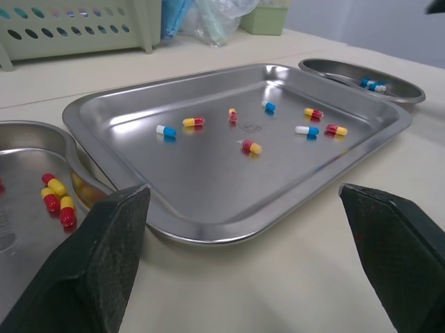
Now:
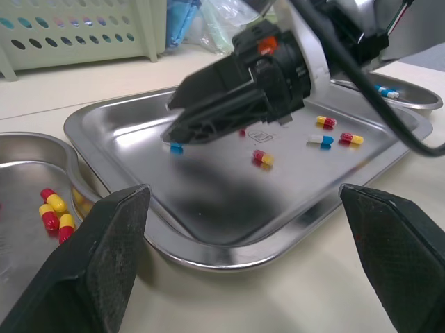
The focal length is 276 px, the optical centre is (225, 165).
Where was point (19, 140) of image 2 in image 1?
[20, 128]
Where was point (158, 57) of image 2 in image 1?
[153, 48]
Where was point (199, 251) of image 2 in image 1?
[190, 228]
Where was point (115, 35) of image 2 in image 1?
[111, 26]
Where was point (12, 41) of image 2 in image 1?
[9, 31]
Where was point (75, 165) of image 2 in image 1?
[74, 152]
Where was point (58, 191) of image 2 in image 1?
[58, 176]
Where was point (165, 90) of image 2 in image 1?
[159, 82]
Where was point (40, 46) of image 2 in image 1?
[36, 37]
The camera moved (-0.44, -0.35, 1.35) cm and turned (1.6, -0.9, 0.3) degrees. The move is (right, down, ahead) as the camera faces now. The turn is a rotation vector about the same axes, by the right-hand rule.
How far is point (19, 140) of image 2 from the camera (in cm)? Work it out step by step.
Same point in image 1: (20, 128)
Lens distortion: small
With the camera's turn undone = (20, 128) rotated by (-1.6, 0.9, -0.3) degrees = (27, 137)
Disparity in x = 27 − 19 = 8 px, too small to triangulate
Depth by eye ≈ 19.1 cm
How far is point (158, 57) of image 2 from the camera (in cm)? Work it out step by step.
Same point in image 1: (153, 48)
Lens distortion: small
With the camera's turn undone = (153, 48) rotated by (-1.6, 0.9, -0.3) degrees = (158, 58)
Disparity in y = 58 − 57 = 1 px, too small to triangulate
Depth by eye ≈ 48.9 cm
